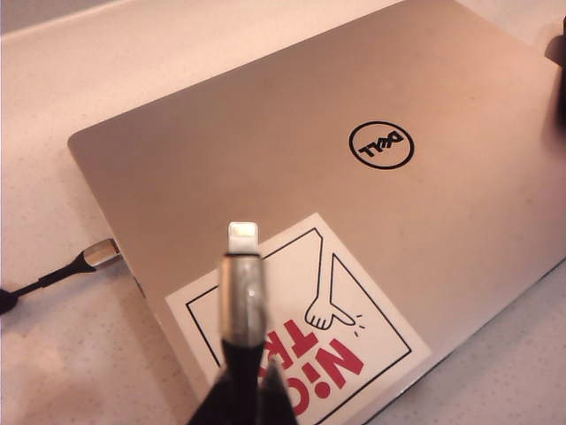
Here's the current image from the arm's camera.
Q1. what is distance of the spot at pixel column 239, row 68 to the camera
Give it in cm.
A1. 28.7 cm, roughly.

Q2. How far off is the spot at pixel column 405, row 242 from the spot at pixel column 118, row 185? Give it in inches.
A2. About 6.4 in.

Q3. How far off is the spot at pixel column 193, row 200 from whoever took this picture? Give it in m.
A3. The spot at pixel column 193, row 200 sits about 0.225 m away.

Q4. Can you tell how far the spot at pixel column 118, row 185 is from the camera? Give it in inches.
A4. The depth is 9.1 in.

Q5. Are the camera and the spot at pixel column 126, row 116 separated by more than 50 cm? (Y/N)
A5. N

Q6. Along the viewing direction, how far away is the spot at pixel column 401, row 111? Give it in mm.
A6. Roughly 267 mm from the viewpoint.

